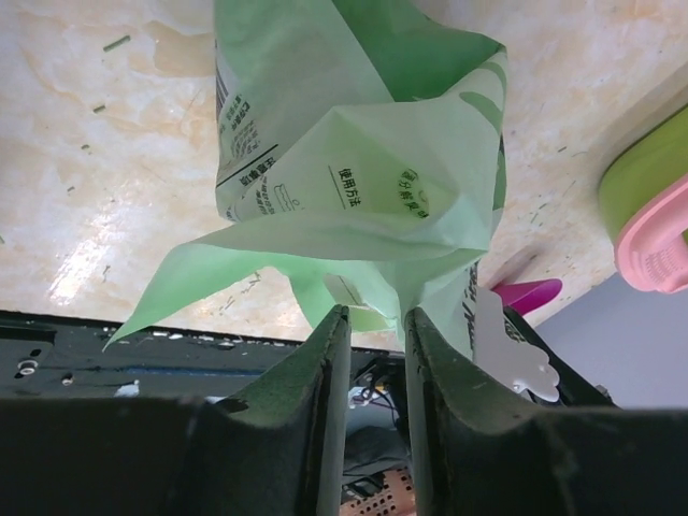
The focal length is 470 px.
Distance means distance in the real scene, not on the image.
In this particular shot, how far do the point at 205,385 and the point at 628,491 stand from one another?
1.860ft

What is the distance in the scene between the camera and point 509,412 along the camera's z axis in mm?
68

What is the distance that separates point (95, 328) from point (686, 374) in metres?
0.86

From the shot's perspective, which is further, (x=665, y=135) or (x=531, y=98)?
(x=665, y=135)

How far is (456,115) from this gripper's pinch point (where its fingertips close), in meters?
0.07

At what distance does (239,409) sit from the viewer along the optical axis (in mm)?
71

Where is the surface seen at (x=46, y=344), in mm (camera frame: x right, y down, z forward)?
(-235, 69, 383)

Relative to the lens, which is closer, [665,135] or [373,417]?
[665,135]

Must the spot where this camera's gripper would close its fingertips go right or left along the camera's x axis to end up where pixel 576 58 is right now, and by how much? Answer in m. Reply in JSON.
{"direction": "right", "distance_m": 0.169}

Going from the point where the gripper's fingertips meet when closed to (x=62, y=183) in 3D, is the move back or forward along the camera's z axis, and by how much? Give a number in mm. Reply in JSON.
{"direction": "forward", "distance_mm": 139}

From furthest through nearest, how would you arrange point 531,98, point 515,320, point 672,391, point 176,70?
point 672,391, point 531,98, point 515,320, point 176,70

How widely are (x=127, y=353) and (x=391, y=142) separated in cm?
39.6

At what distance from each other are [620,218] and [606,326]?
45.9cm

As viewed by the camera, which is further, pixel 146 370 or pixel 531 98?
pixel 146 370

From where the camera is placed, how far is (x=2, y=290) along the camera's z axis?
1.114ft

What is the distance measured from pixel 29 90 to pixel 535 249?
540mm

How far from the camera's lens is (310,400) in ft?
0.28

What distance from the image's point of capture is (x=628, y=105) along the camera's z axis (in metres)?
0.41

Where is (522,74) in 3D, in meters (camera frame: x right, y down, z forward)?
(0.135, -0.138, 0.339)

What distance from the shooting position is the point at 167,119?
277 mm

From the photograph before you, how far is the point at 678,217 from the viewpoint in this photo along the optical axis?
407 mm

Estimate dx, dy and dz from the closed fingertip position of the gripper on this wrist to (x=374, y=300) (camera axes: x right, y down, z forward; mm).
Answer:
(0, -5, 7)

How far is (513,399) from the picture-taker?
0.08 metres

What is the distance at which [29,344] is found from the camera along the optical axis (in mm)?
375

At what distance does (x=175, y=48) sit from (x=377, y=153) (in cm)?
15.8

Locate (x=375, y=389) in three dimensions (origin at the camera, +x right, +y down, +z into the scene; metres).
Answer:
(0.053, 0.212, 0.748)

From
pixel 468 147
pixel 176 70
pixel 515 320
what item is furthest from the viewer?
pixel 515 320
